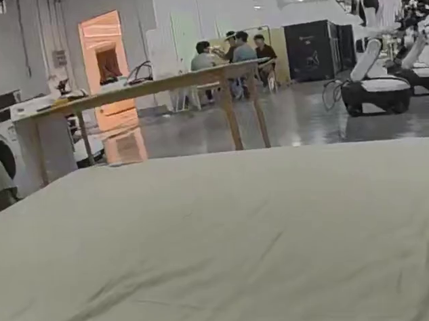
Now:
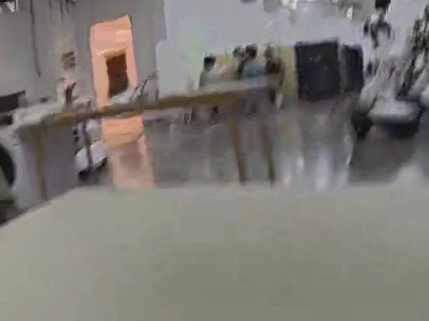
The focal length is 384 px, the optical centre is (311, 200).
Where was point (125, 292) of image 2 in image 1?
[128, 245]
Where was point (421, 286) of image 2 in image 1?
[410, 217]
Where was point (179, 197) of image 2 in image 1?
[171, 165]
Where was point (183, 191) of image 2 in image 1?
[175, 160]
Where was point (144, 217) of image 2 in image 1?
[143, 186]
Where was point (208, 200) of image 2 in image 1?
[205, 167]
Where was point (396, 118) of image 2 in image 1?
[388, 91]
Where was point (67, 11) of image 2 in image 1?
[55, 10]
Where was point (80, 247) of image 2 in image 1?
[84, 216]
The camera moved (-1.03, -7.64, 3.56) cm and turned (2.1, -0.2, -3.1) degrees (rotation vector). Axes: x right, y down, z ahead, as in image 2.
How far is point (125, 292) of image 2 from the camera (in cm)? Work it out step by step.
Same point in image 1: (128, 245)
Lens distortion: too large to triangulate
Depth: about 63.1 cm
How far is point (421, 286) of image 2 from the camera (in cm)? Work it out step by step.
Same point in image 1: (410, 217)
Lens distortion: too large to triangulate
Depth: about 59.1 cm
